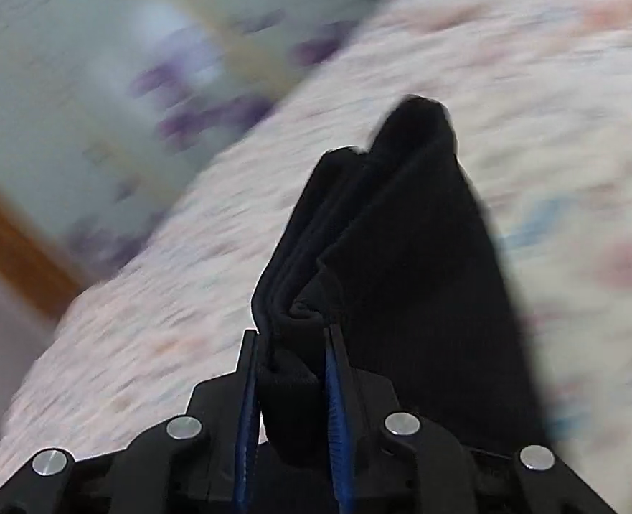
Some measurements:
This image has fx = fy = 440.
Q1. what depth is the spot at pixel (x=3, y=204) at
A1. Maybe 2.11 meters.

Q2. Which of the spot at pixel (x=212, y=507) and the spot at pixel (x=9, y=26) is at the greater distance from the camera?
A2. It's the spot at pixel (x=9, y=26).

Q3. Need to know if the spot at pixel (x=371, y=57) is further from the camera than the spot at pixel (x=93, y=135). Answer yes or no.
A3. no

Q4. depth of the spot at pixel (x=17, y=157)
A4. 2.00 meters, roughly.

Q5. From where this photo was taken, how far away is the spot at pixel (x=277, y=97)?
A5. Roughly 2.04 meters.

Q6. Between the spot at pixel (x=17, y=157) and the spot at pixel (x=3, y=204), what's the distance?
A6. approx 0.32 meters

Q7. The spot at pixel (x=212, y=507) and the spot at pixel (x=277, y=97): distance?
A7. Around 2.14 meters, point to point.

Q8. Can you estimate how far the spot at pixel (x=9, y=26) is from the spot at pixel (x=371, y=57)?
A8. It comes to 2.06 meters.

